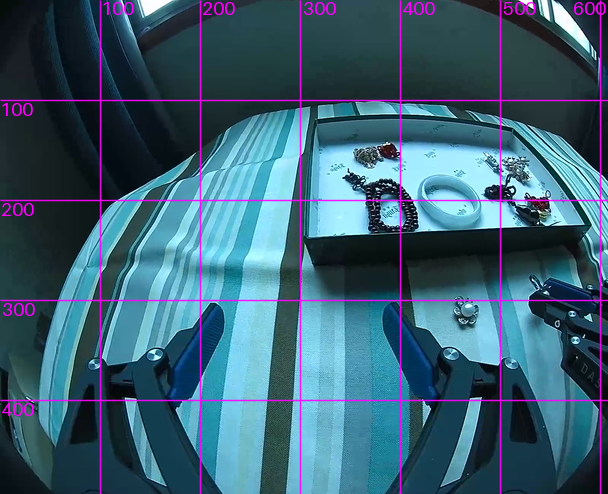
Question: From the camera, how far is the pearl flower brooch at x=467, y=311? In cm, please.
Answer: Approximately 13 cm.

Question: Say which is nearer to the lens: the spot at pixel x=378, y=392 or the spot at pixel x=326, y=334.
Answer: The spot at pixel x=378, y=392.

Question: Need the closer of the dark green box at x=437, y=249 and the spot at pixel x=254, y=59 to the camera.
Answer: The dark green box at x=437, y=249.

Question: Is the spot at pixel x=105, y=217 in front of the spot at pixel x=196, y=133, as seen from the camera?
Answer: Yes.

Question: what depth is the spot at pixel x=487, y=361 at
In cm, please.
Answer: Approximately 11 cm.

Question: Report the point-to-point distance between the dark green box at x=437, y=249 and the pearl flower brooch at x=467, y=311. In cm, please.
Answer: Approximately 5 cm.

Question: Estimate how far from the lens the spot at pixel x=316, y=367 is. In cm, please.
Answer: Approximately 14 cm.

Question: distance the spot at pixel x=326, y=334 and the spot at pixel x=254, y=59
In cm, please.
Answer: Approximately 74 cm.

